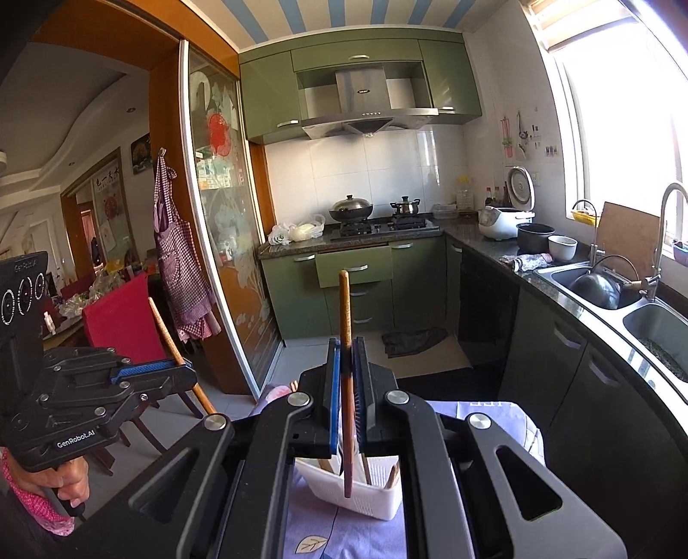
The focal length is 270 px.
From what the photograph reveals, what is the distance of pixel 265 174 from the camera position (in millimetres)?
2017

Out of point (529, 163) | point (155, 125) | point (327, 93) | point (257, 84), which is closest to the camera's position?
point (155, 125)

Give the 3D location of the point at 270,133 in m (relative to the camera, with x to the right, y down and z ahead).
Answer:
(-0.517, -1.078, 1.640)

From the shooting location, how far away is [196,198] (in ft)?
3.416

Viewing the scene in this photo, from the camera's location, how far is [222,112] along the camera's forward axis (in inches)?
51.44

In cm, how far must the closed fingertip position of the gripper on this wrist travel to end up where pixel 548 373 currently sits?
90.4

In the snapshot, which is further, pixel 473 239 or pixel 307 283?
pixel 307 283

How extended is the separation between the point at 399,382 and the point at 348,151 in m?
1.794

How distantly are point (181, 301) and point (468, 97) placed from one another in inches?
90.43

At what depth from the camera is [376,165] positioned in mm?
2041

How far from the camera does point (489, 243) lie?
1245 mm

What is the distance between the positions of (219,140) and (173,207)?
532 mm

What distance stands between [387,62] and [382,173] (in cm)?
94.8

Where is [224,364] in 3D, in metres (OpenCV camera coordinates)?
(-0.718, 0.493, 1.456)

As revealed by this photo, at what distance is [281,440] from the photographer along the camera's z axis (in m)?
0.063

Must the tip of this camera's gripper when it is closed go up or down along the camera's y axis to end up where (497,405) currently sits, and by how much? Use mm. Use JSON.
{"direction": "down", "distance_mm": 221}

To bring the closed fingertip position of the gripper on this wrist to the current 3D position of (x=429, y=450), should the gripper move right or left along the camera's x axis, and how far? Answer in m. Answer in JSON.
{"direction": "right", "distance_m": 0.022}

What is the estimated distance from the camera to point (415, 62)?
138.3 centimetres

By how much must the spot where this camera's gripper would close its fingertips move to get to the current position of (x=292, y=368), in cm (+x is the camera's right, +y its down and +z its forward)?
(-35.4, 56.6, 167.5)

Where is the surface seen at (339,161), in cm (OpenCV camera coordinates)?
(-1.8, -101.3, 203.4)

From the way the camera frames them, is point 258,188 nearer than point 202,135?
No

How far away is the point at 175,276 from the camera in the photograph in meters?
1.124

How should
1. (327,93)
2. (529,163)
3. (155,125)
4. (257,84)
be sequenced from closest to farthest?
(155,125) → (529,163) → (257,84) → (327,93)

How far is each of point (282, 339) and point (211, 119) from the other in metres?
1.722

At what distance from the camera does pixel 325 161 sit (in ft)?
6.679

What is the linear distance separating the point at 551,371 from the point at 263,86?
7.520 ft

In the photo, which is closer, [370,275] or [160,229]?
[160,229]
